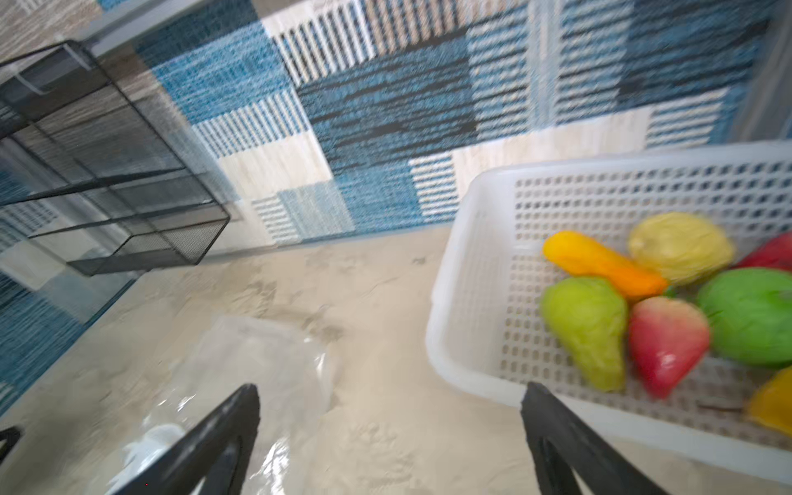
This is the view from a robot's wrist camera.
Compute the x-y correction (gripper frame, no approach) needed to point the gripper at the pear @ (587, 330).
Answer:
right by 16.6 cm, down by 7.8 cm
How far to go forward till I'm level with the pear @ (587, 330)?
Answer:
11.4 cm
